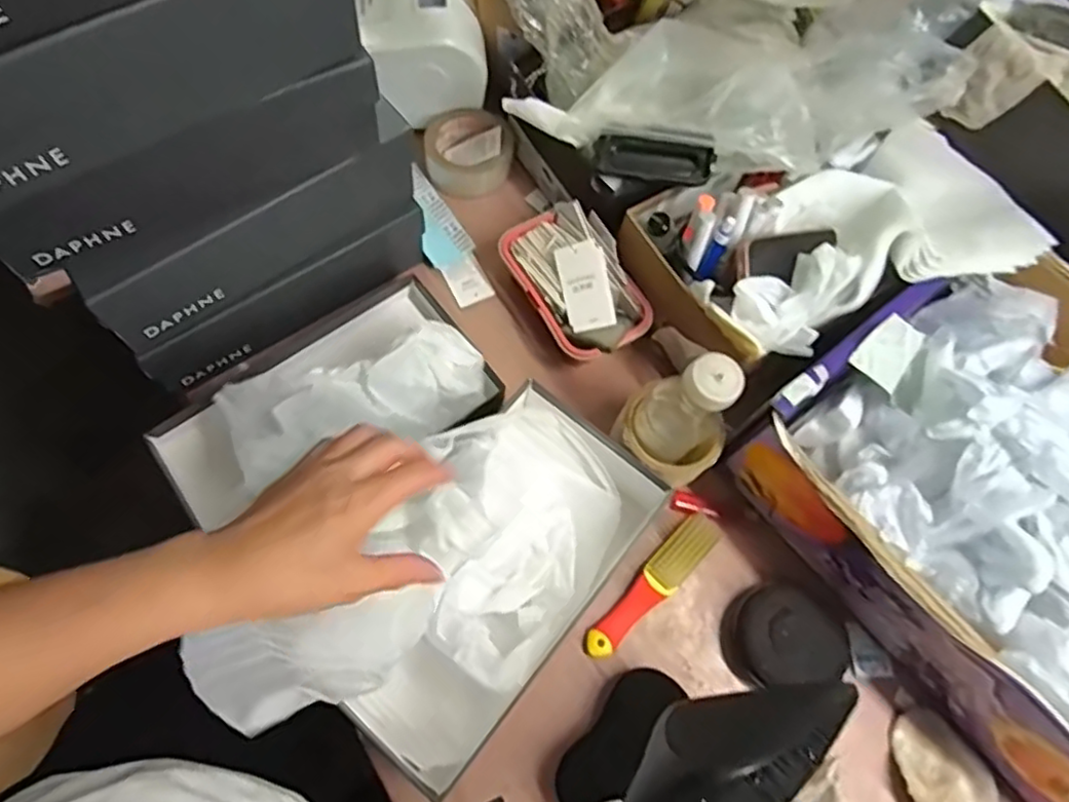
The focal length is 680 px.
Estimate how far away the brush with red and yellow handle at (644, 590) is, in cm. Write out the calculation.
Edges: (715, 513), (591, 657)
True span: about 17.1 cm
Span in pixels = sqrt((715 - 591)^2 + (657 - 513)^2) = 190 px
Distance from the camera = focal length * true span / span in pixels = 680 * 17.1 / 190 = 61.2 cm
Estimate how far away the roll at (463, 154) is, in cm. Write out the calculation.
Edges: (423, 151), (514, 151)
True span: about 10.5 cm
Span in pixels = 514 - 423 = 91 px
Distance from the camera = focal length * true span / span in pixels = 680 * 10.5 / 91 = 78.5 cm
